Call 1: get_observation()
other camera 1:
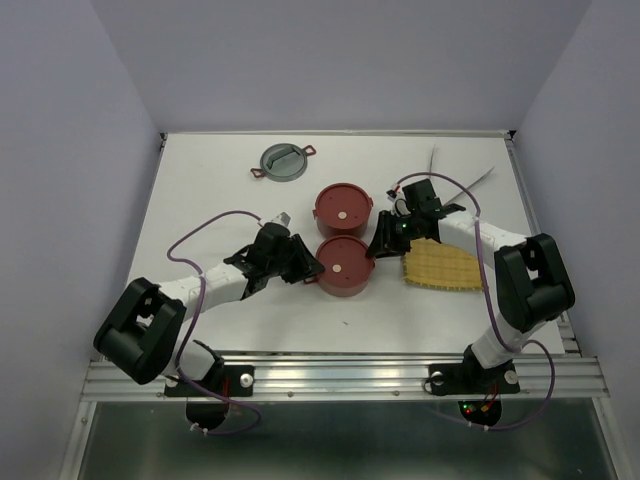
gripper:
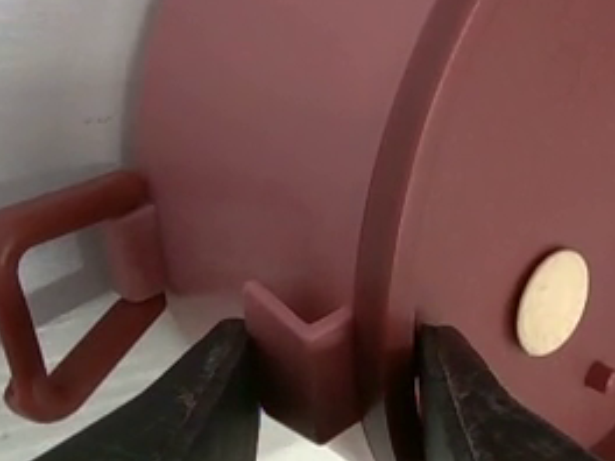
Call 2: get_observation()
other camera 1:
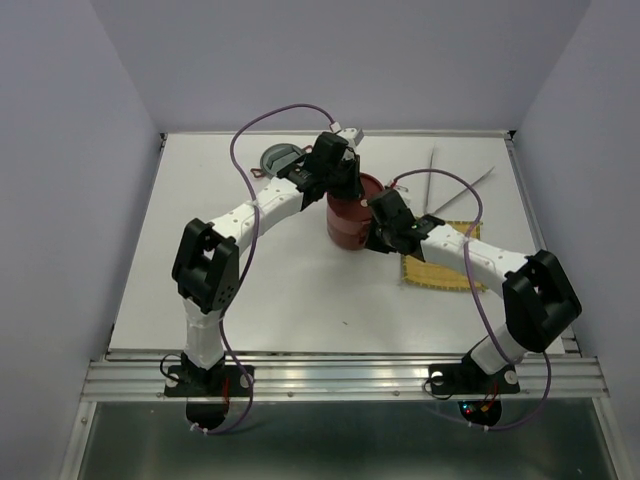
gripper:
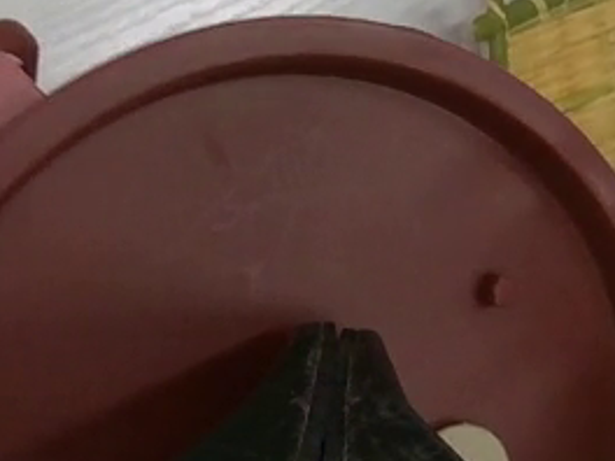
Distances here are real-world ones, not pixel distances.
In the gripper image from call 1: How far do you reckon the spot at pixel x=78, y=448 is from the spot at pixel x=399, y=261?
1.9 inches.

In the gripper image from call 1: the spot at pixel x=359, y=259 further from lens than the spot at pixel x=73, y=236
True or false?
False.

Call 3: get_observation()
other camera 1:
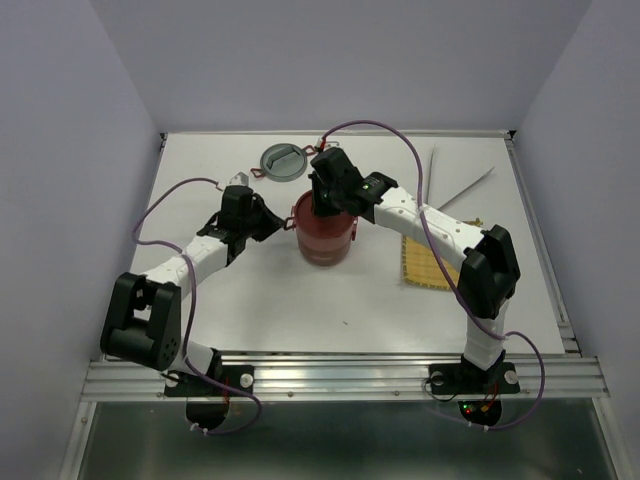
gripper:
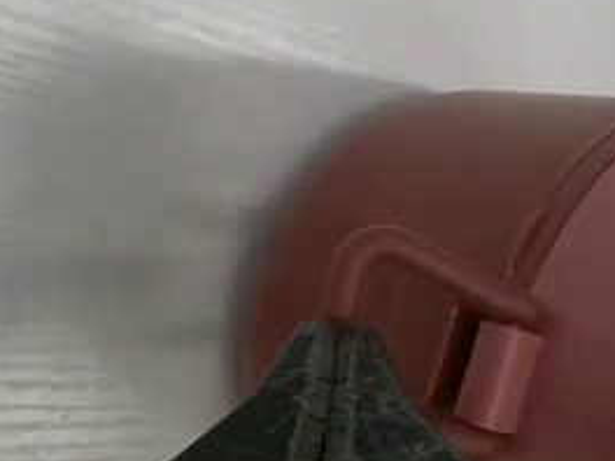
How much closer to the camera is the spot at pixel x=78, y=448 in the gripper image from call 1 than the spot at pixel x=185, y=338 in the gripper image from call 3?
5.6 inches.

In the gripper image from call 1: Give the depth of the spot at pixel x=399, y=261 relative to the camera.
4.8 inches.

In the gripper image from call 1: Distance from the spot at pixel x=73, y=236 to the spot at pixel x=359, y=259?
2.6 inches.

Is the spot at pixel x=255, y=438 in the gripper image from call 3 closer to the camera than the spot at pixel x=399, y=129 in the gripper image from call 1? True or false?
True.

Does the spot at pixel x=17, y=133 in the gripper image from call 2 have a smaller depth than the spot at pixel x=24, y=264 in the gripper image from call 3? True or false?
True.

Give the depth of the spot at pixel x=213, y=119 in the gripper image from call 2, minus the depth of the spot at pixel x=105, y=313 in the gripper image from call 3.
-3.4 inches.

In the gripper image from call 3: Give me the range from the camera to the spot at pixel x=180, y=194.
9.0 inches.

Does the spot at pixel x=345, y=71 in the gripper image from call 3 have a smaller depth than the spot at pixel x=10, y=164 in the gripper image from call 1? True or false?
False.

